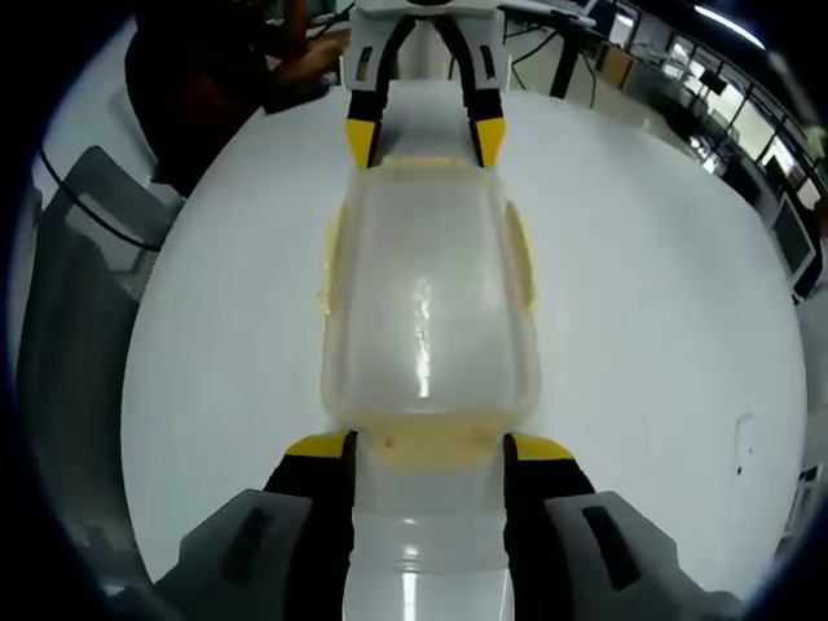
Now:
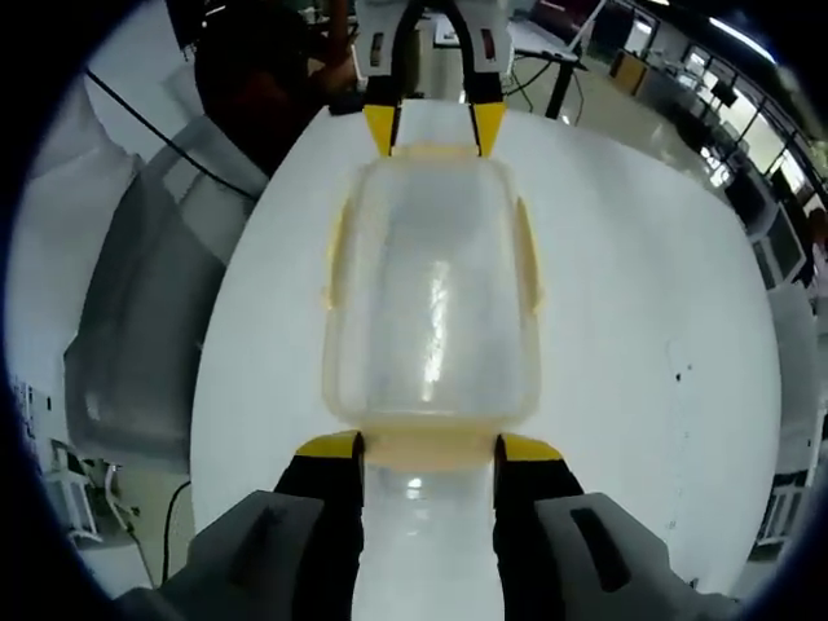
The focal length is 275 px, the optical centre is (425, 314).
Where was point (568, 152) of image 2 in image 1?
[601, 144]
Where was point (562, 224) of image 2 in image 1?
[623, 269]
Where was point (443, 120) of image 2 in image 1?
[416, 102]
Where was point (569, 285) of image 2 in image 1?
[642, 389]
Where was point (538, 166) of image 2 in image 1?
[570, 165]
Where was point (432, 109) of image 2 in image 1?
[402, 90]
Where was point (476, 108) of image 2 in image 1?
moved
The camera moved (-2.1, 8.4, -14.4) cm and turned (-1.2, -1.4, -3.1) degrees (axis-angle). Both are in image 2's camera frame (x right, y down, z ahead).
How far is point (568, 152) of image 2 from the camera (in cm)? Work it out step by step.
Same point in image 1: (601, 144)
Lens distortion: too large to triangulate
Depth by eye ≈ 36.2 cm
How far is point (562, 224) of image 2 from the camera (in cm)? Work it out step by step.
Same point in image 1: (623, 269)
Lens distortion: too large to triangulate
Depth by eye ≈ 30.0 cm
